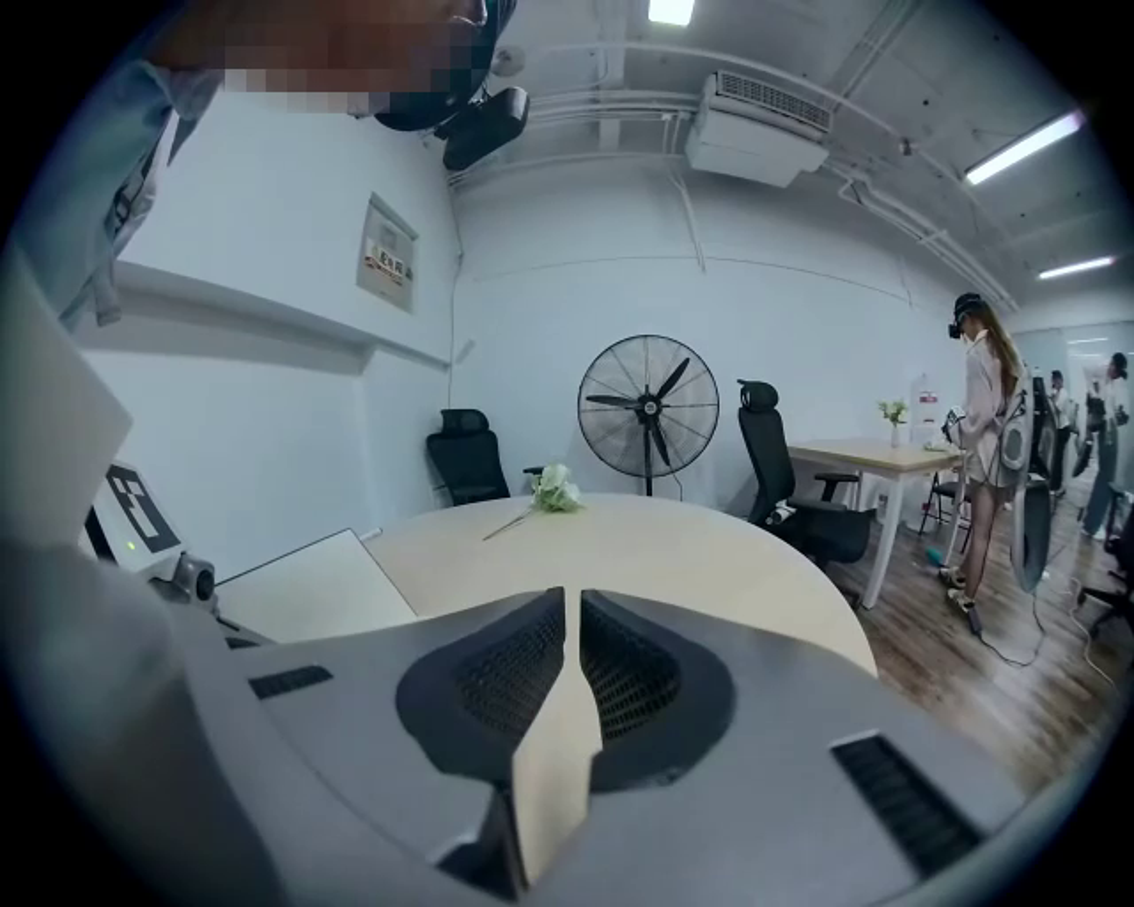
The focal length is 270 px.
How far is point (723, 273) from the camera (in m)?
1.64
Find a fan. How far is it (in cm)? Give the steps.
Position in the image: (647, 395)
Edge pixels: (606, 464), (689, 349)
Apparent size = √((689 - 606)² + (464 - 349)²) = 142 px
Physical size ≈ 81.1 cm
Depth = focal length · physical size / apparent size = 270 · 81.1 / 142 = 154.2 cm
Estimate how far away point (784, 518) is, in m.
1.14
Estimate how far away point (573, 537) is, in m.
0.56
